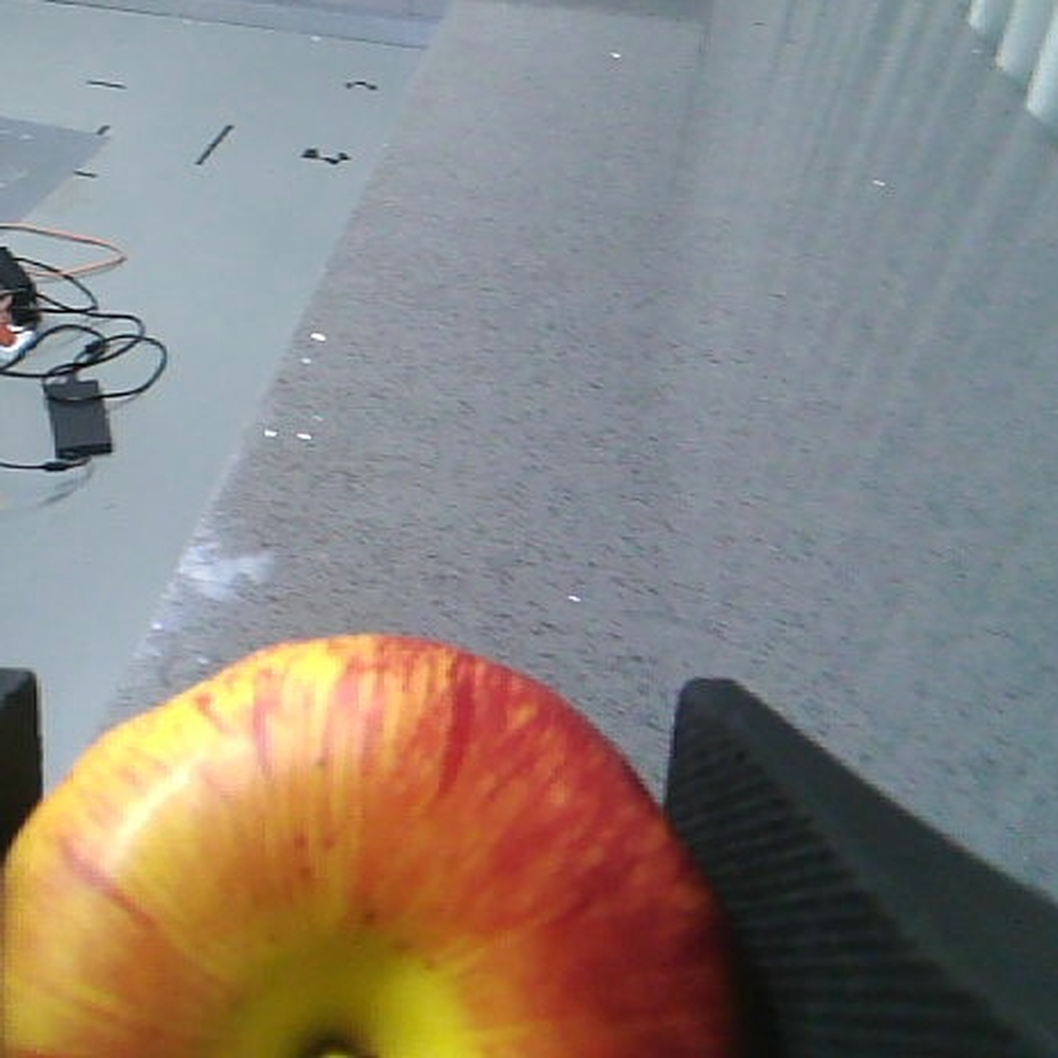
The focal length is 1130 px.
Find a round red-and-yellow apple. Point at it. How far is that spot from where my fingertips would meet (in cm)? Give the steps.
Where the fingertips would meet: at (363, 755), depth ≈ 12.0 cm
Round red-and-yellow apple: at (373, 846), depth ≈ 9.0 cm
Ahead = object depth − fingertip depth = 9.0 − 12.0 = -3.0 cm
Right of the fingertips ≈ 0.1 cm
Down from the fingertips ≈ 0.0 cm
Straight-line distance = √(ahead² + right² + down²) = √((-3.0)² + 0.1² + 0.0²) = 3.0 cm
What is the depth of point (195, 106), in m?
3.34
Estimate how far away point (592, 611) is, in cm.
61.2
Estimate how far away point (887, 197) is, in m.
1.05
